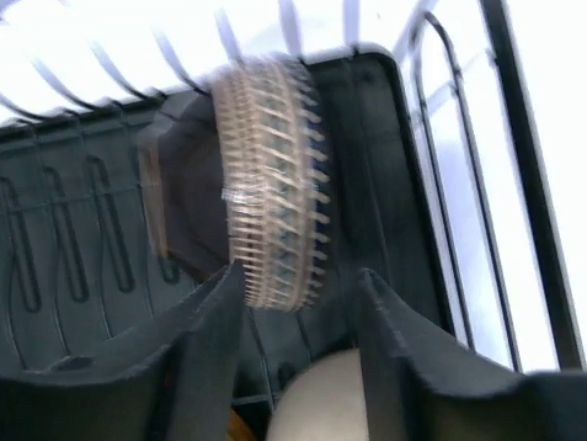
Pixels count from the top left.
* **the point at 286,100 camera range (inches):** 7
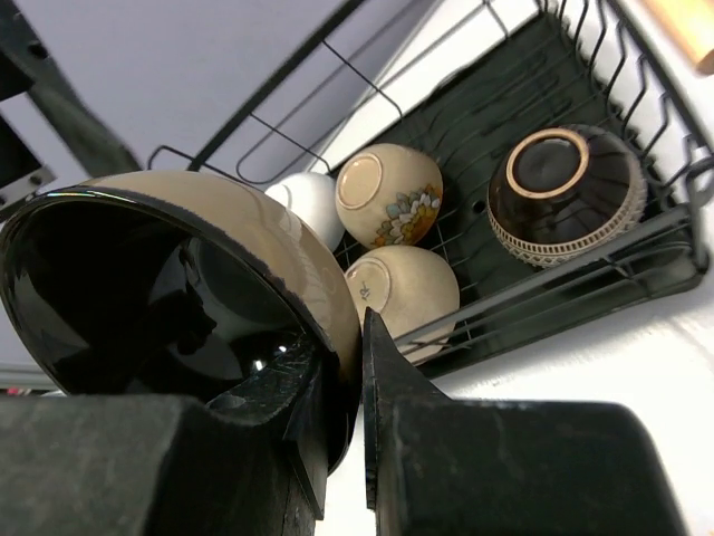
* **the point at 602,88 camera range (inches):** 15
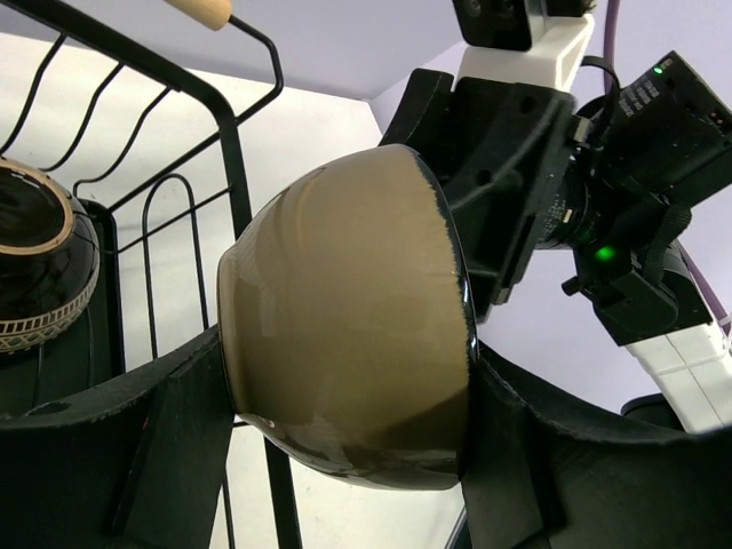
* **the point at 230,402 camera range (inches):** 5
